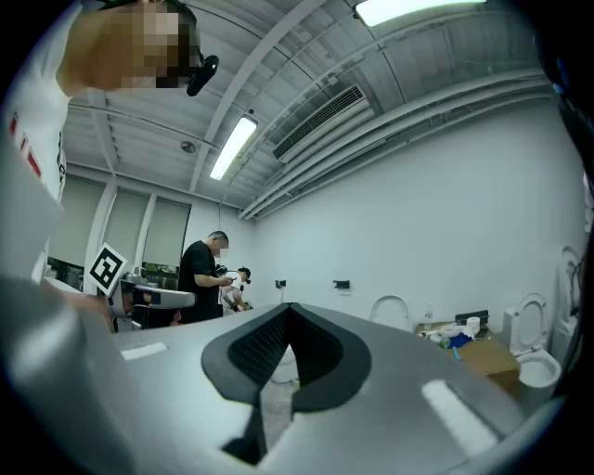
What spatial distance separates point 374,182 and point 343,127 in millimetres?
708

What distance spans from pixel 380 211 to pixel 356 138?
0.869 m

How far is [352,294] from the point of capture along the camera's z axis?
1.463 m

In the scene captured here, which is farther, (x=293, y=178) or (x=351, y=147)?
(x=293, y=178)

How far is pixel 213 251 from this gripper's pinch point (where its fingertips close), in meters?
1.326

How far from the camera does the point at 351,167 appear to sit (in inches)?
65.41

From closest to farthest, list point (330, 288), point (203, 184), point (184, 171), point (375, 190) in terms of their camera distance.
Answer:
point (375, 190) → point (330, 288) → point (184, 171) → point (203, 184)

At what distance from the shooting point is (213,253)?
1.205 metres

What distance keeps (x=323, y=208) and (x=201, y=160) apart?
1.927 m

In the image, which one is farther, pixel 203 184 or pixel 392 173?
pixel 203 184

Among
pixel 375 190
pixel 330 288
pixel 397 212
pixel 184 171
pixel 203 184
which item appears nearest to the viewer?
pixel 397 212

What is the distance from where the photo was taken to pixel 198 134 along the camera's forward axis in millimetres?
1401

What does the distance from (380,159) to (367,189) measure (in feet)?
1.418

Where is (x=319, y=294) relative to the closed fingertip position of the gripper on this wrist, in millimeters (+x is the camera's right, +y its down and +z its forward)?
(347, 724, 1688)

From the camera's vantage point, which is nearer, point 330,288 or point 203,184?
point 330,288

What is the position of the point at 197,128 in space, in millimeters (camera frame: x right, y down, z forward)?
(-1254, -1403, 1318)

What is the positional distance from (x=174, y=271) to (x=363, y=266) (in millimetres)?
3197

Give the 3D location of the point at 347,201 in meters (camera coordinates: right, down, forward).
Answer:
(0.686, -0.456, 1.717)

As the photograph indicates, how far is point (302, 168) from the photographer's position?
1.720m

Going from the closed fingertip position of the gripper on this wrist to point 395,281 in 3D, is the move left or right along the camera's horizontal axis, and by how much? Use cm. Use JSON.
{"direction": "right", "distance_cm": 98.3}

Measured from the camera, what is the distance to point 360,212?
155.7cm

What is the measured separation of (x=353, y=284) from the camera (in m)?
1.482

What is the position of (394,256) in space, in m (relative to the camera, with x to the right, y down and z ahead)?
(0.985, 0.192, 1.198)

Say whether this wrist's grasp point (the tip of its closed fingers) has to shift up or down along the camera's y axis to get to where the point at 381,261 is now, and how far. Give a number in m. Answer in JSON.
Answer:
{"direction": "down", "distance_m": 0.195}

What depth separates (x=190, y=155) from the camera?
5.732 feet

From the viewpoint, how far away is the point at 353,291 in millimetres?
1464

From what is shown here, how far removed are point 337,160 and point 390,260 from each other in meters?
1.271
